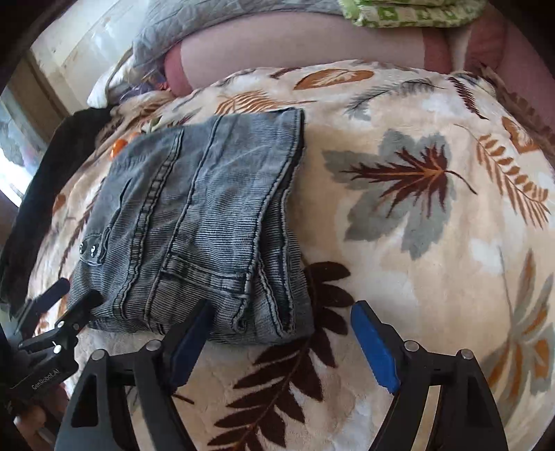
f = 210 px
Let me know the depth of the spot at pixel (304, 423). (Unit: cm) Roughly 9.0 centimeters.
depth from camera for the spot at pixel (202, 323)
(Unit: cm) Roughly 9.0 centimeters.
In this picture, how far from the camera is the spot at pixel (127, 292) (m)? Roughly 0.106 meters.
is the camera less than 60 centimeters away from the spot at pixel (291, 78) Yes.
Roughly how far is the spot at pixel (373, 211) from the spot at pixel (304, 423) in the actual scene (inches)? Roughly 5.9 inches.
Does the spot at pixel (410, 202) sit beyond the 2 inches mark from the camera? Yes.
